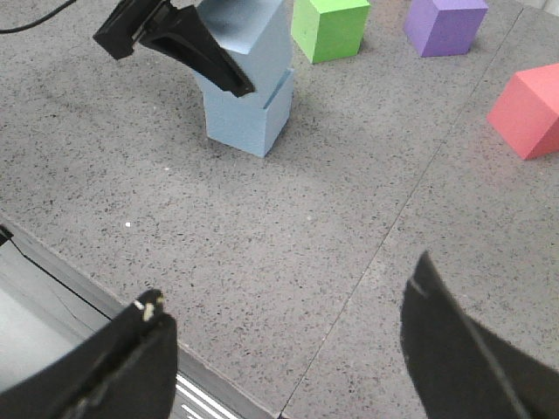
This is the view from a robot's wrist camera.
In the direction the gripper is pointing, how far off is the green cube? Roughly is fine. Answer: 39 centimeters
What is the two-direction offset between the gripper axis and the green cube? Roughly is fine. Answer: right: 5 centimeters / up: 8 centimeters
